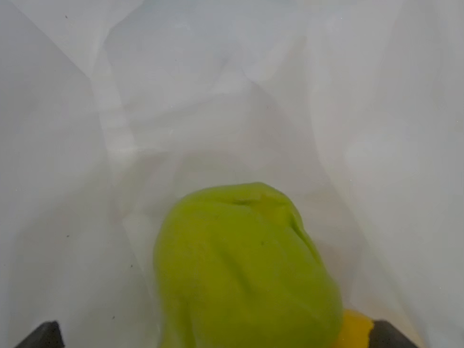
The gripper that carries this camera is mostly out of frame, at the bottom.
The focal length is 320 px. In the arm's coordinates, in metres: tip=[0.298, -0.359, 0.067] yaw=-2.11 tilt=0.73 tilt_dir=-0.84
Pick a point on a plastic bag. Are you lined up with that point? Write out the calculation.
Plastic bag: pixel (446, 1)
Spot straight below the gripper: (181, 305)
Offset right in the picture ≈ 0.195 m
Offset up in the picture ≈ 0.188 m
Picture right, in the arm's axes = (cos(yaw), sin(yaw)) = (cos(-2.11), sin(-2.11)) = (-0.513, -0.858)
Picture up, in the arm's axes = (-sin(yaw), cos(yaw)) = (0.858, -0.513)
Move = offset right · picture right + offset up · picture up = 0.195 · (-0.513, -0.858) + 0.188 · (0.858, -0.513) = (0.061, -0.264) m
Target = tip + move = (0.298, -0.359) + (0.061, -0.264) = (0.359, -0.623) m
Length of the move = √(0.061² + (-0.264)²) = 0.271 m
Lined up (within 0.02 m)? 0.271 ≥ 0.02, so no
